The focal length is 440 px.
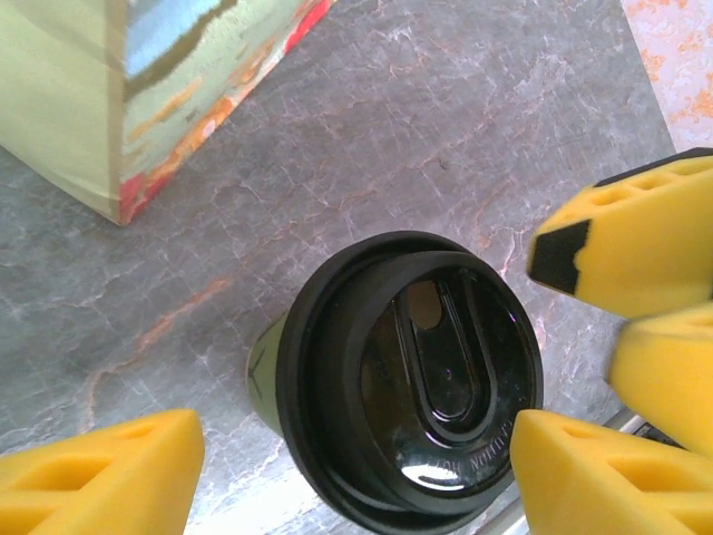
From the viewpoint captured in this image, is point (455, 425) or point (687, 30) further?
point (687, 30)

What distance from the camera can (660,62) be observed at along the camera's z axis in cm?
53.2

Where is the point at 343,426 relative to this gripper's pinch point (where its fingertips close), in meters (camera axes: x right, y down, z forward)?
(-0.003, 0.005, 0.018)

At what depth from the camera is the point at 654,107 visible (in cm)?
49.1

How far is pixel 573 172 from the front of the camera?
390mm

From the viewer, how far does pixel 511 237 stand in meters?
0.33

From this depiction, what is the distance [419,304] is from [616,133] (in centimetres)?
42.4

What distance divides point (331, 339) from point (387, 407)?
0.02 metres

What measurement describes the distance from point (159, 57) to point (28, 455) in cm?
9.0

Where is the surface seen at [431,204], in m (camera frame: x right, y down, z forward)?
(0.056, -0.044, 0.302)

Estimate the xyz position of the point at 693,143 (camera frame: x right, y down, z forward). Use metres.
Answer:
(0.415, -0.152, 0.526)

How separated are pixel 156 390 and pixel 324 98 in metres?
0.20

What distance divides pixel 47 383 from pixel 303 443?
0.441 feet

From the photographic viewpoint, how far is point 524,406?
0.14 m

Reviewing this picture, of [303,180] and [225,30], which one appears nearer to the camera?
[225,30]

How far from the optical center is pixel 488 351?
0.457ft

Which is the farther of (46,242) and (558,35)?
(558,35)

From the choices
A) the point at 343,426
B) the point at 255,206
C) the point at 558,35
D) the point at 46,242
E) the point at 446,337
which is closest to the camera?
the point at 343,426

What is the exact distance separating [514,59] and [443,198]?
6.73 inches

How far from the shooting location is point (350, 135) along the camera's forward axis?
281mm

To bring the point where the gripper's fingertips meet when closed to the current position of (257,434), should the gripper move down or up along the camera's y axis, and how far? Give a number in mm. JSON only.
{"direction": "down", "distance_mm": 48}

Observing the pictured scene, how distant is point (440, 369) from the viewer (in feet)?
0.43

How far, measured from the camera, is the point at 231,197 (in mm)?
235

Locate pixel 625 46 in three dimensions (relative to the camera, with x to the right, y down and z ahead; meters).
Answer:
(0.307, -0.249, 0.486)

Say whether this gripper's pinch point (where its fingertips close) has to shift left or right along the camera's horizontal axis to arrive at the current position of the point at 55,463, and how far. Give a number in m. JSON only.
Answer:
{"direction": "left", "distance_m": 0.049}

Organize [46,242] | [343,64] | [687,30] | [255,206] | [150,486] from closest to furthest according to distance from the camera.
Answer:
[150,486]
[46,242]
[255,206]
[343,64]
[687,30]

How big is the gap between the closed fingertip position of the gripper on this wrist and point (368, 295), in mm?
38
